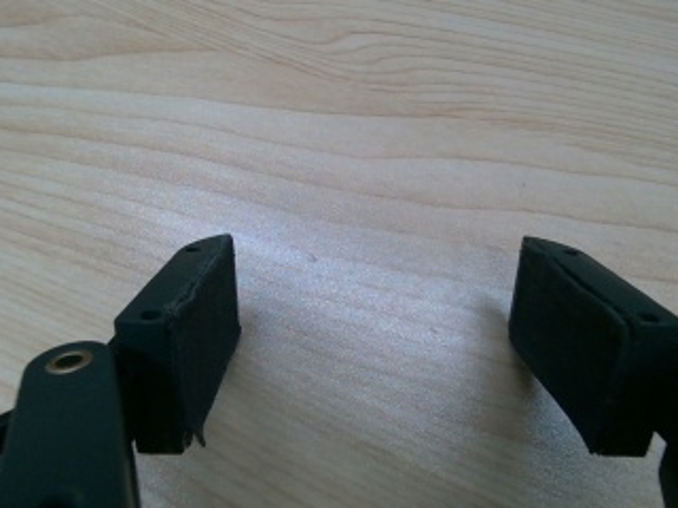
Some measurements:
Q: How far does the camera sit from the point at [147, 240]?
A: Its depth is about 11.7 cm.
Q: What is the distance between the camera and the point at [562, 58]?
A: 15.1 cm or so.
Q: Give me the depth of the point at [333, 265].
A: Estimated at 11.3 cm.
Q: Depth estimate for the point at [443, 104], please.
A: 14.0 cm or so.
